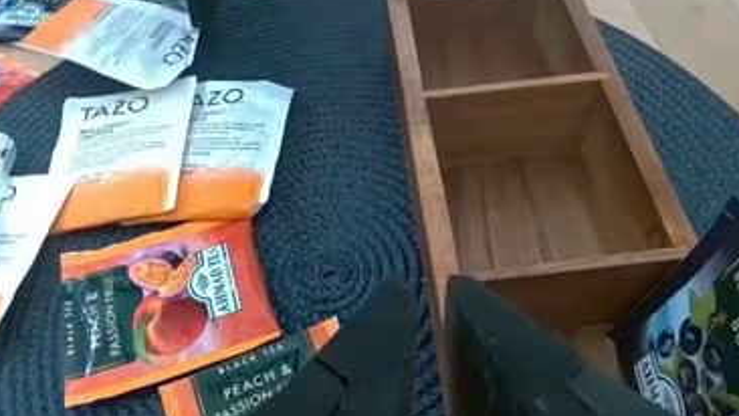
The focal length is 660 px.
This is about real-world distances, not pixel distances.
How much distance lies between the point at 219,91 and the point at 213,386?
0.477 feet

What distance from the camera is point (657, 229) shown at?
0.658 feet

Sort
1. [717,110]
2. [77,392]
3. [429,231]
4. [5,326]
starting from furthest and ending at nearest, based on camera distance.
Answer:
1. [717,110]
2. [5,326]
3. [77,392]
4. [429,231]

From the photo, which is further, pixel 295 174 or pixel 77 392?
pixel 295 174

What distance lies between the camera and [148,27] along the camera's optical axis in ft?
1.148

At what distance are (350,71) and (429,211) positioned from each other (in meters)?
0.134

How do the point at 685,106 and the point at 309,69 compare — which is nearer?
the point at 685,106

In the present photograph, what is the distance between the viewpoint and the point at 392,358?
7.6 cm

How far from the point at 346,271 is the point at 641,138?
115mm

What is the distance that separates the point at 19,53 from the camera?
1.159 feet

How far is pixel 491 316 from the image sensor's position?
0.089 metres

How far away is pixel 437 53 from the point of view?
311mm

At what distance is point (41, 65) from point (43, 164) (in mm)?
76

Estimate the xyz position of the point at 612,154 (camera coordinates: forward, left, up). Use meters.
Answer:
(0.232, -0.086, 0.019)

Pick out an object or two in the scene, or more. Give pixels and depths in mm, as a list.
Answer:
- dark sachet (719, 330): 162 mm
- wooden tray (536, 108): 245 mm

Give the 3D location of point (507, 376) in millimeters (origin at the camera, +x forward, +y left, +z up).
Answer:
(76, -16, -19)

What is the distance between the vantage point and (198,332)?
0.237 metres

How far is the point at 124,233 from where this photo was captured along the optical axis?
269mm
